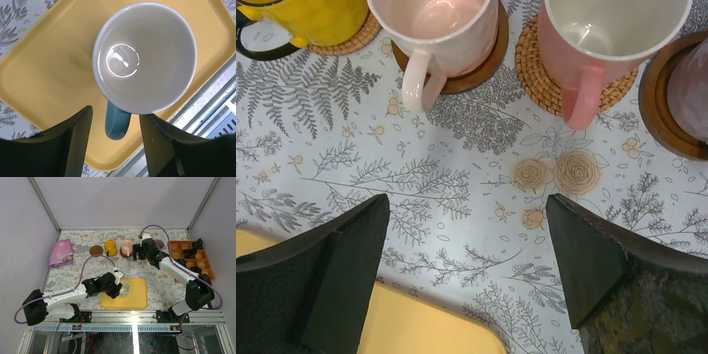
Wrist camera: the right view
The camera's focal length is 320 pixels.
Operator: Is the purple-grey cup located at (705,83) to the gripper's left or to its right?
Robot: Right
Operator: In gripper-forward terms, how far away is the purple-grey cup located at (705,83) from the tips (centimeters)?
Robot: About 9.3 centimeters
